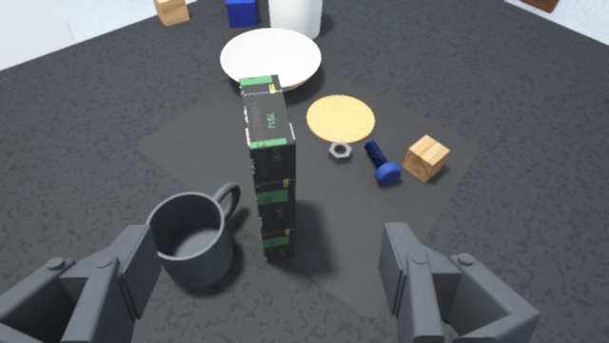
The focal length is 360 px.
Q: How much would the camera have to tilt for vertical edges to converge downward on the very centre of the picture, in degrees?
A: 38°
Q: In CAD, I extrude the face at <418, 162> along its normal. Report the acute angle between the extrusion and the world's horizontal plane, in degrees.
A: 1°
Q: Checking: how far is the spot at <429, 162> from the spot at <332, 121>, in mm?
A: 147 mm
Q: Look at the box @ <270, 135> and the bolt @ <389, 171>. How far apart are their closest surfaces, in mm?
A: 112 mm
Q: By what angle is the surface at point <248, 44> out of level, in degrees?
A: 53°
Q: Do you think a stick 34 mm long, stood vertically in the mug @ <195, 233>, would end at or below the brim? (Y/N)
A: Y
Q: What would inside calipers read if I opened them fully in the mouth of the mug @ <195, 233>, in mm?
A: 65 mm
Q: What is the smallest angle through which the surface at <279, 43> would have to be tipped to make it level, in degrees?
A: 50°
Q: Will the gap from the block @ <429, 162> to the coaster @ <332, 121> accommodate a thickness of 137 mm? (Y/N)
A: N
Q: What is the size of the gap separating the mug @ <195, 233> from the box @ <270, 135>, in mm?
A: 15 mm
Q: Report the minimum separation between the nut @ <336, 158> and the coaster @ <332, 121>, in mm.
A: 7 mm
